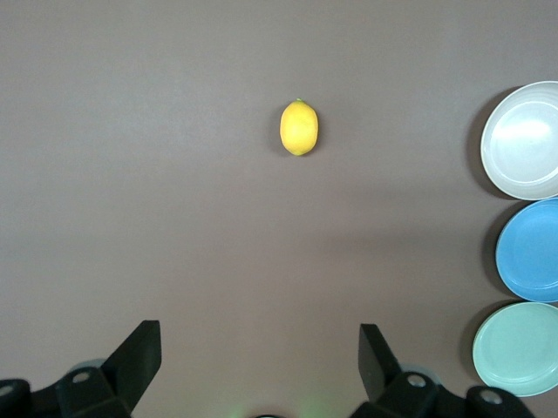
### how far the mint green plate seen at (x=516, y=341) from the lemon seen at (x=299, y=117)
approximately 59.2 centimetres

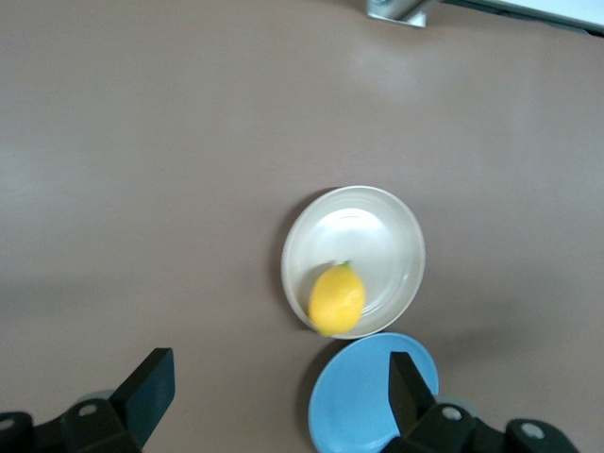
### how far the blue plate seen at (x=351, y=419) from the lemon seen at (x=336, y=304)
approximately 18.6 centimetres

